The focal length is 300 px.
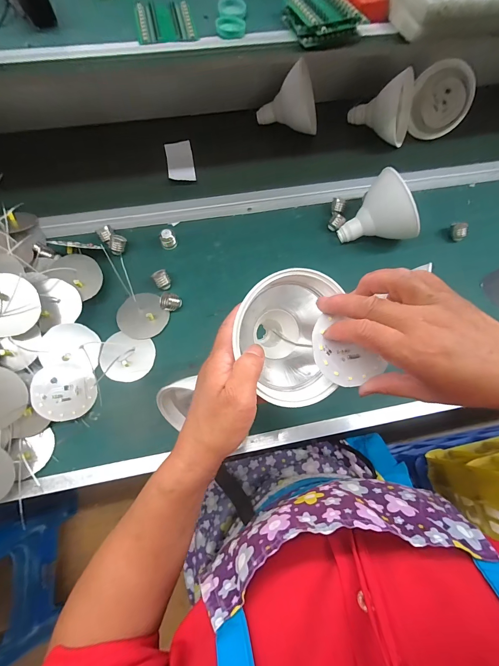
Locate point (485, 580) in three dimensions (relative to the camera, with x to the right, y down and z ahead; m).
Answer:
(0.153, 0.160, 0.194)

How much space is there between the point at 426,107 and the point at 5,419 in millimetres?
914

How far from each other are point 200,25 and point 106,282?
704 mm

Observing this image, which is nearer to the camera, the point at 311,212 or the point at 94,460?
the point at 94,460

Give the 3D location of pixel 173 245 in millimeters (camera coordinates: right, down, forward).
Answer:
(-126, -147, 499)

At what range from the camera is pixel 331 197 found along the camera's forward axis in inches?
20.81

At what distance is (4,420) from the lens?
1.212 feet

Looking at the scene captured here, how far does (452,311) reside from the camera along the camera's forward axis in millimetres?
206

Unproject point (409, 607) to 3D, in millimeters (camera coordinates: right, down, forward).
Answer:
(101, 172, 187)

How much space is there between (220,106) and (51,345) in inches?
20.93

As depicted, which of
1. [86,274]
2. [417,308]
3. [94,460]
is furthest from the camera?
[86,274]

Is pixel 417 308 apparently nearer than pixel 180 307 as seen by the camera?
Yes

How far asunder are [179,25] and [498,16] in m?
0.731

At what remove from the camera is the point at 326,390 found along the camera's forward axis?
0.882 feet

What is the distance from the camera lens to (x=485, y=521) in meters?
0.567

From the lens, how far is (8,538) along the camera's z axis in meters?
0.786

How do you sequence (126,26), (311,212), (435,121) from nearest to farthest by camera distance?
1. (311,212)
2. (435,121)
3. (126,26)

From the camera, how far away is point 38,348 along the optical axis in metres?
0.385

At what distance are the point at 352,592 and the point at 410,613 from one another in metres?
0.035

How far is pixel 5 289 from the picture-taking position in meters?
0.357

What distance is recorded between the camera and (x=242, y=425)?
0.213 meters

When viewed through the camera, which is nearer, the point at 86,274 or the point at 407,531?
the point at 407,531

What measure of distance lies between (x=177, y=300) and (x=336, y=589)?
0.369 metres
